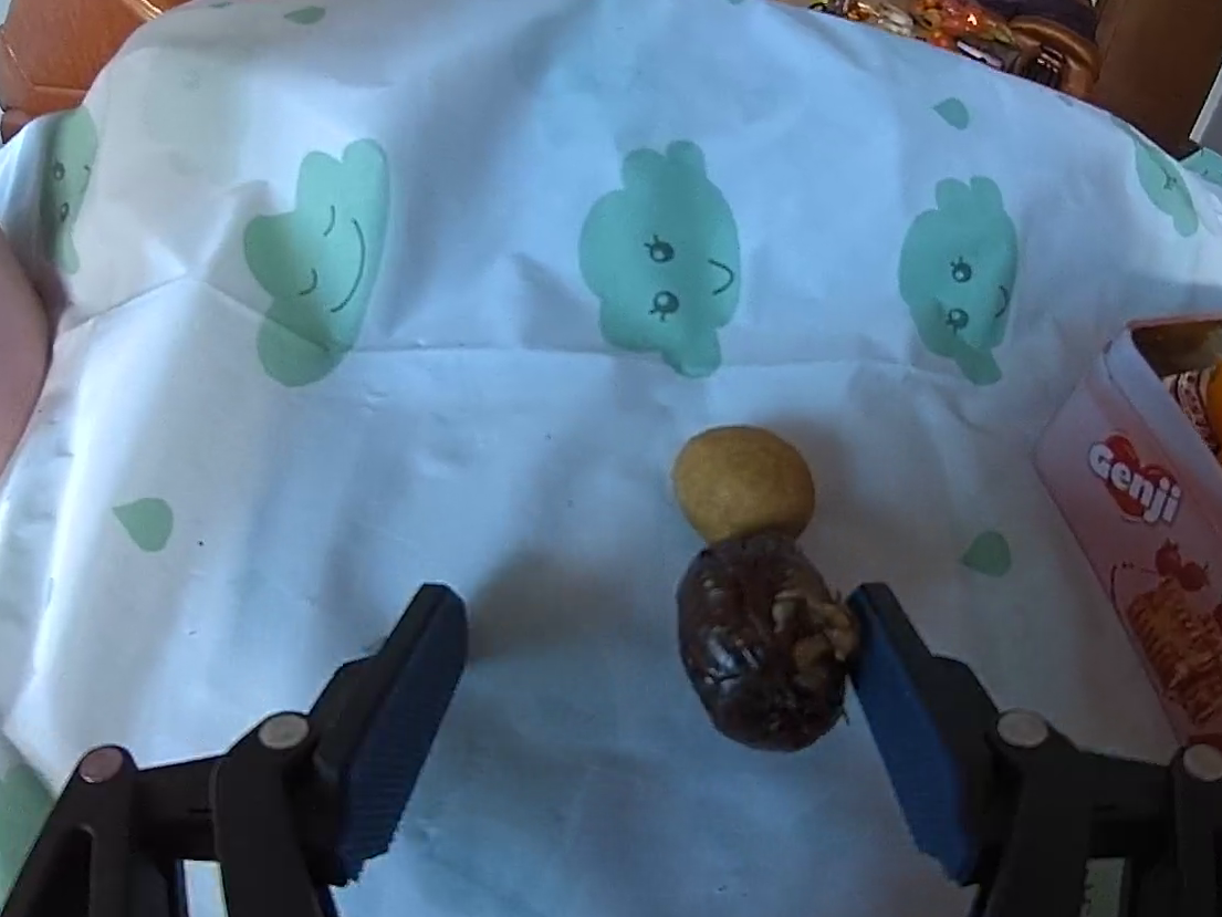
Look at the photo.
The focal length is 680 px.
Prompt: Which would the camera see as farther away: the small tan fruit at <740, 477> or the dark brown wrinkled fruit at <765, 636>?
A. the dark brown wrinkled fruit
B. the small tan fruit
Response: B

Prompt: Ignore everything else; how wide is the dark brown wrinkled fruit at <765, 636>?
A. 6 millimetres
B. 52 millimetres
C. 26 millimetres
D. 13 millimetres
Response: C

